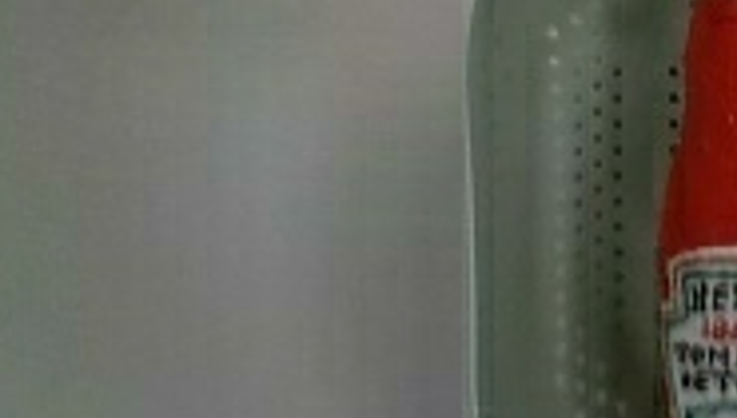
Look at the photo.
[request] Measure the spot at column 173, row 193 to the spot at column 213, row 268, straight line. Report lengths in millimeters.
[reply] The distance is about 28 millimeters.
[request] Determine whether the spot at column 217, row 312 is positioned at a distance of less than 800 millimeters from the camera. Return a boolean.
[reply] true
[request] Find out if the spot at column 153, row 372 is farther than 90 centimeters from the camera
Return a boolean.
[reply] false
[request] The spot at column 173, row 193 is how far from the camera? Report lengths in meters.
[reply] Roughly 0.412 meters from the viewpoint.
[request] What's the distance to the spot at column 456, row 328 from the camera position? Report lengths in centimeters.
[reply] Estimated at 39.3 centimeters.
